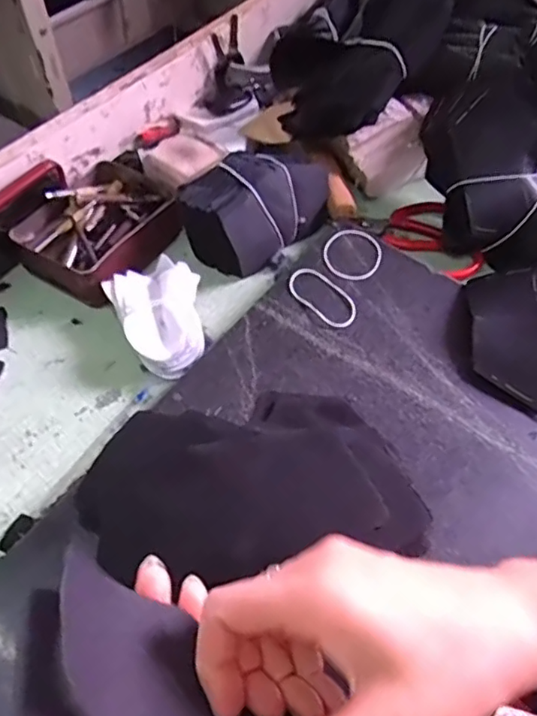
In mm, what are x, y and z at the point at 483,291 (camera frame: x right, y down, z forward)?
(183, -57, 496)

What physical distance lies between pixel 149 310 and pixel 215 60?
0.33m

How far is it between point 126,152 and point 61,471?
0.33m

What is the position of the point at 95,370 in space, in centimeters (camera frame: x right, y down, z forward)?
(-14.4, 1.1, 49.2)

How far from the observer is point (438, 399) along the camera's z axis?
45.0 centimetres

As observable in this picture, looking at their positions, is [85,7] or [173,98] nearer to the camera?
[173,98]

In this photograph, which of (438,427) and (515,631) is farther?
(438,427)

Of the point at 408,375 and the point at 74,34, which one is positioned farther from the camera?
the point at 74,34

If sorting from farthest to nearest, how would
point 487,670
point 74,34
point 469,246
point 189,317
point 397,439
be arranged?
point 74,34, point 469,246, point 189,317, point 397,439, point 487,670

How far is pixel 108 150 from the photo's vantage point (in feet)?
1.96

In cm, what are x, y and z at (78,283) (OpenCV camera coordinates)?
(-16.4, -6.4, 51.5)

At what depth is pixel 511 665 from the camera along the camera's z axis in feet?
0.68

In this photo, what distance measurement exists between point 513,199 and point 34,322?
17.36 inches

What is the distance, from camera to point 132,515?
1.068ft

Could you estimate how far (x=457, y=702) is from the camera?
0.20 meters

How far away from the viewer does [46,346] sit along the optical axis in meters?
0.51

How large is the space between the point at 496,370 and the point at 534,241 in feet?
0.51

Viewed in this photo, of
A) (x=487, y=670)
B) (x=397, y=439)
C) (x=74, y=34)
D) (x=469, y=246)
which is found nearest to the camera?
(x=487, y=670)

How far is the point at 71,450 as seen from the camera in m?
0.45

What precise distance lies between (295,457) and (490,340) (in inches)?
8.37

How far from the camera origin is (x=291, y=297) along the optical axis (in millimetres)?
505

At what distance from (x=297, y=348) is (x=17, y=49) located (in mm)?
1536

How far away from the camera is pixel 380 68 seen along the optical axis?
55.2 cm
